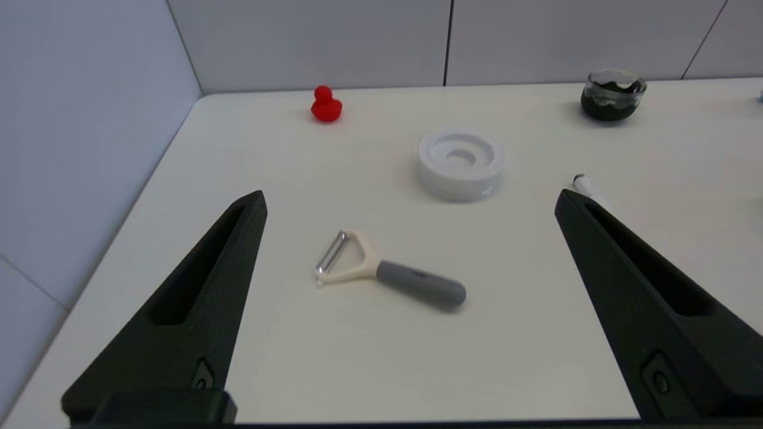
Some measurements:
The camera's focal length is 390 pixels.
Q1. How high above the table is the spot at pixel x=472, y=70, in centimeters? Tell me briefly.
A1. The spot at pixel x=472, y=70 is 2.8 centimeters above the table.

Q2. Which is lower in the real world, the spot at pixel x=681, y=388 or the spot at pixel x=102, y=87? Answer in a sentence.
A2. Of the spot at pixel x=681, y=388 and the spot at pixel x=102, y=87, the spot at pixel x=102, y=87 is lower.

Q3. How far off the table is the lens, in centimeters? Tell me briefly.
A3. The camera is 31.1 centimeters above the table.

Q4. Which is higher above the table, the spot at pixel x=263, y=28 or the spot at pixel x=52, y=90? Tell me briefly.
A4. The one that's higher is the spot at pixel x=52, y=90.

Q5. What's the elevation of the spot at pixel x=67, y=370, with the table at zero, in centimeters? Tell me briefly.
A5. The spot at pixel x=67, y=370 is 0.0 centimeters above the table.

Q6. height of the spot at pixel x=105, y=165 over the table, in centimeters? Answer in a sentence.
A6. Measured up from the table, the spot at pixel x=105, y=165 is at 5.7 centimeters.

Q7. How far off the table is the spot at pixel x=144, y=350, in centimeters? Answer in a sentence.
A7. Measured up from the table, the spot at pixel x=144, y=350 is at 24.8 centimeters.

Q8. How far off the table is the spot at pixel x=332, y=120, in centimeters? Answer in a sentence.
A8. Measured up from the table, the spot at pixel x=332, y=120 is at 0.0 centimeters.

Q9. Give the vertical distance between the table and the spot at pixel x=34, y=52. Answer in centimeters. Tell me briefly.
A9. The spot at pixel x=34, y=52 is 17.9 centimeters above the table.

